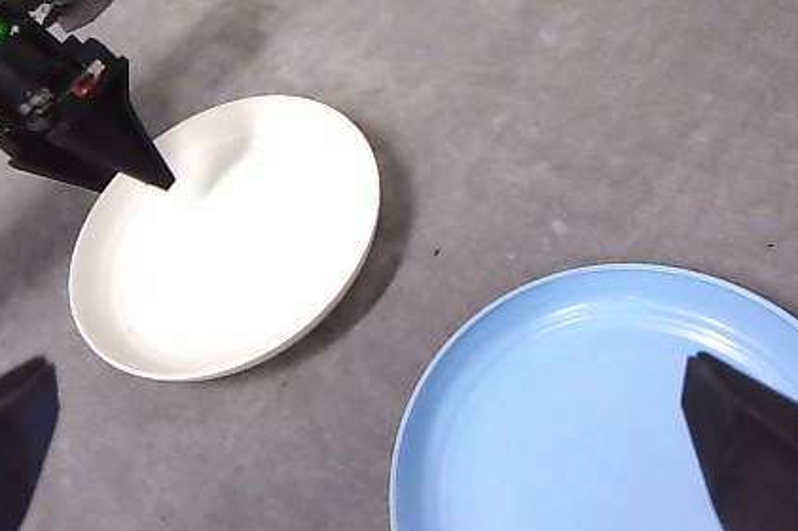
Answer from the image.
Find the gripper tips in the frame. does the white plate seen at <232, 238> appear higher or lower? higher
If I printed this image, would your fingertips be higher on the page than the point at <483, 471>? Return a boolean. true
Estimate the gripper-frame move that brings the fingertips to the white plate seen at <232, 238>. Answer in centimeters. left: 8.4, then down: 15.2, then forward: 37.0
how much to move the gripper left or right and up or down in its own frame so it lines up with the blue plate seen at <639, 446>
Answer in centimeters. right: 11.7, then down: 17.1
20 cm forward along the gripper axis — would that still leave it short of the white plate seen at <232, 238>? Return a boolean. true
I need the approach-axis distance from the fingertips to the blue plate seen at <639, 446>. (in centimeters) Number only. 20.0
